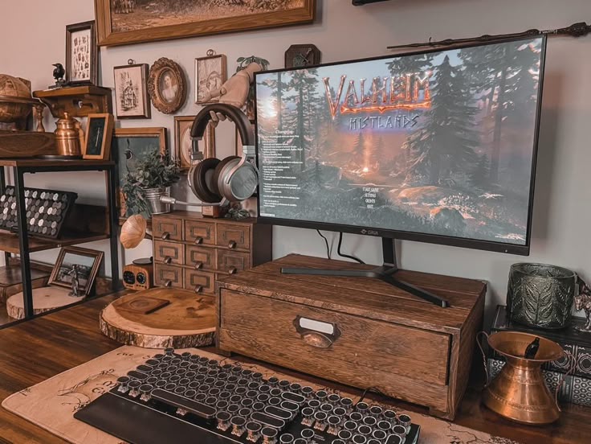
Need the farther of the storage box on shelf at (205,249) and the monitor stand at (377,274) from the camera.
storage box on shelf
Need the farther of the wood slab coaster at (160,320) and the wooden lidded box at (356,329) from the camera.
wood slab coaster
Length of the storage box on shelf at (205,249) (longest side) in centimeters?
26
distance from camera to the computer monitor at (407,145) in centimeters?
114
